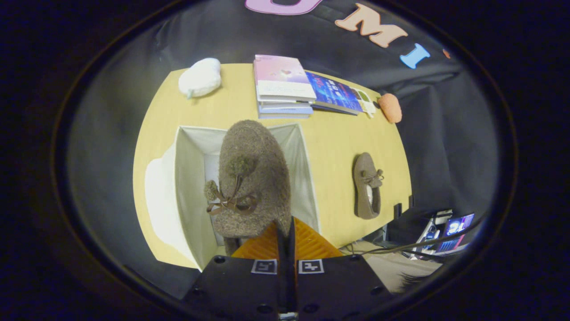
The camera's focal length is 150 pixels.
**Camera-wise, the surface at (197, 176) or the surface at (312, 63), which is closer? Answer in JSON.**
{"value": "surface at (197, 176)"}

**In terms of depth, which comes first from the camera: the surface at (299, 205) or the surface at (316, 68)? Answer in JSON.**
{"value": "surface at (299, 205)"}

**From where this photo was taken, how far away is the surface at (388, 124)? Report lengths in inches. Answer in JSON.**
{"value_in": 25.3}

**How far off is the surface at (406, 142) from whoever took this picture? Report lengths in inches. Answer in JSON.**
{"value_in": 38.2}

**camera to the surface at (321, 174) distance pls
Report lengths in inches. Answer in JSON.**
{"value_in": 15.9}

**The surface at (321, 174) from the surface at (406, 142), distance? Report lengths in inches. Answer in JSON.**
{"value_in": 44.9}

